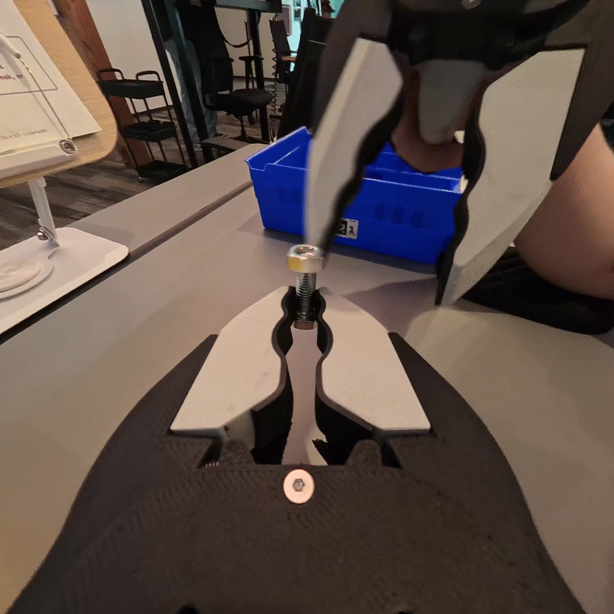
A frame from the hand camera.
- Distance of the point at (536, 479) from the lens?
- 18.4cm
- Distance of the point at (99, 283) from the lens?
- 32.3cm
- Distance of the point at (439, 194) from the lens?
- 28.2cm
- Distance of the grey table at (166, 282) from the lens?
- 32.7cm
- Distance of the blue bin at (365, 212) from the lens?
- 33.3cm
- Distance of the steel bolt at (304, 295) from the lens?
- 12.3cm
